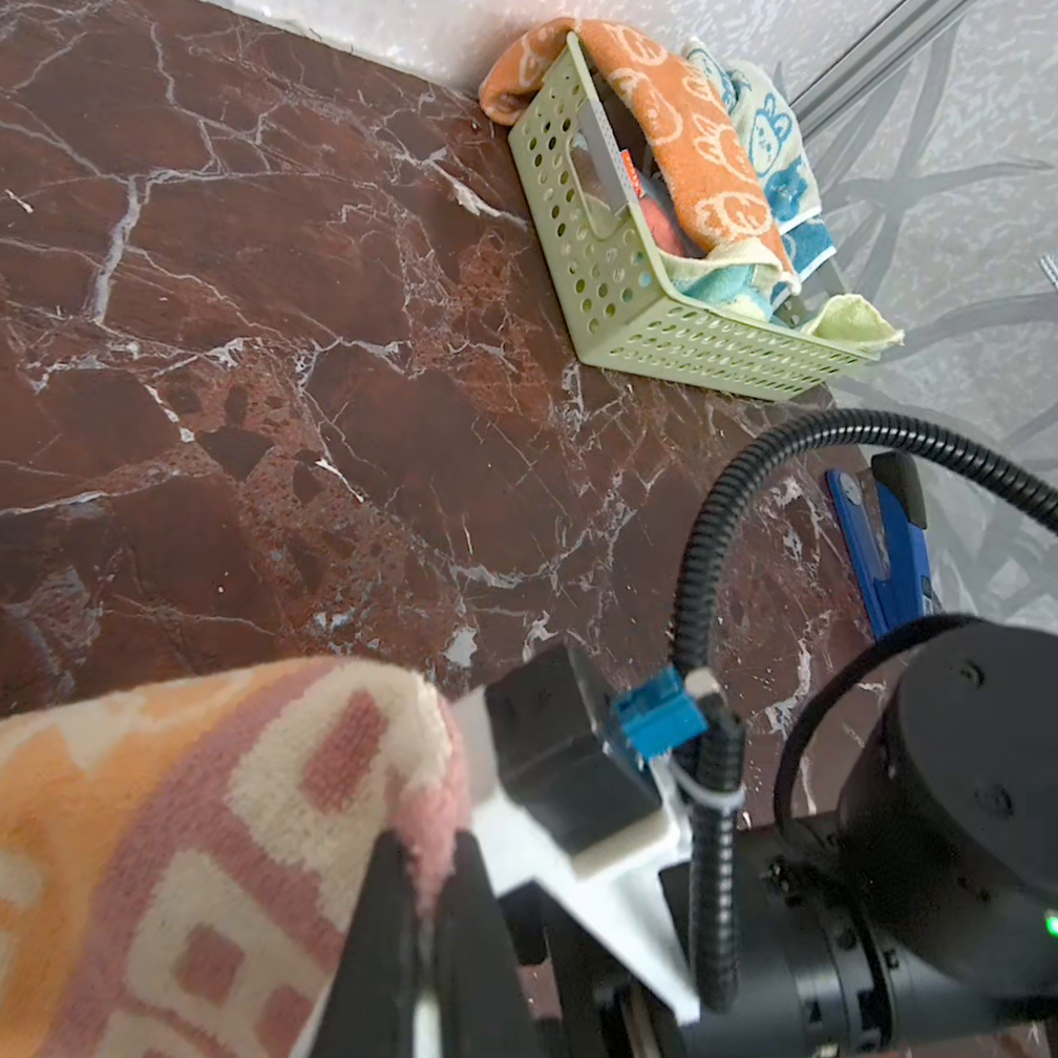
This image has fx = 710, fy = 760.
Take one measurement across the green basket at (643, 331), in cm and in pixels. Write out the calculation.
Real size ≈ 28.6 cm
Opposite edges: (512, 128), (765, 398)
Apparent size = sqrt((765 - 512)^2 + (398 - 128)^2) = 370 px
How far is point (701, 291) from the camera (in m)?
0.444
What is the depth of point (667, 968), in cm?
17.2
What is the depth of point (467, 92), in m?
0.539
